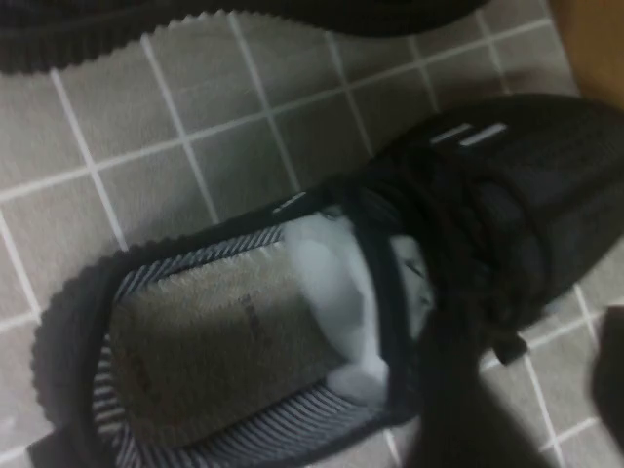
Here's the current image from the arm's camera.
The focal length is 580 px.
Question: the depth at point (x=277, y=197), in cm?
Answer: Looks like 26.0 cm.

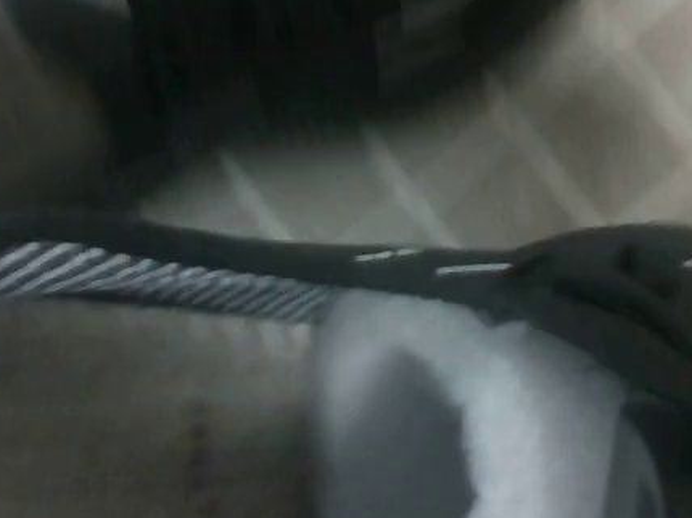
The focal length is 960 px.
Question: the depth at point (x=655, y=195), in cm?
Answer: Looks like 31.7 cm.

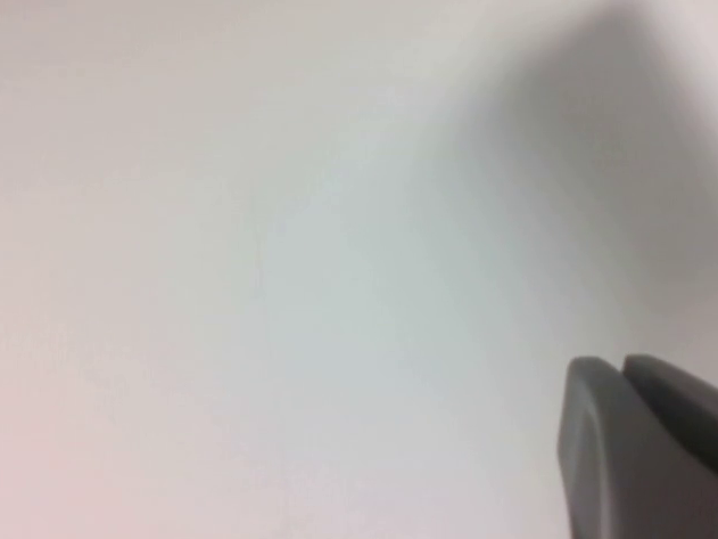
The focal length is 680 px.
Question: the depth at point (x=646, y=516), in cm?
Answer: Looks like 5.9 cm.

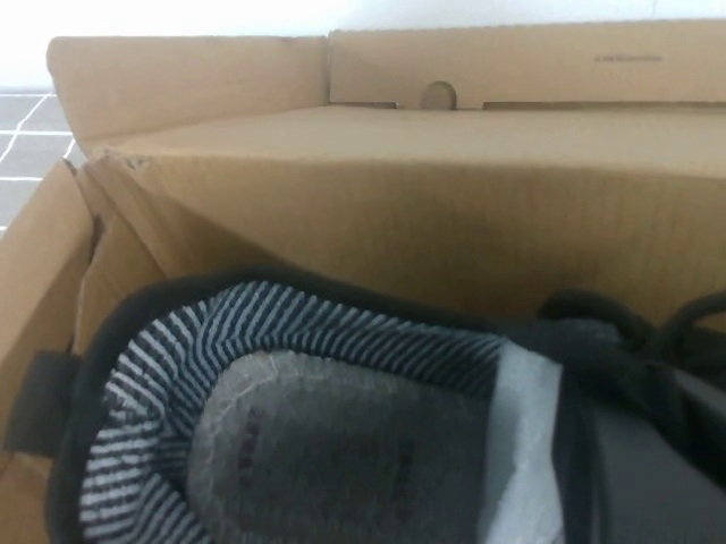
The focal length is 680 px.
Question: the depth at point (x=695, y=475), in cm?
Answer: Looks like 7.2 cm.

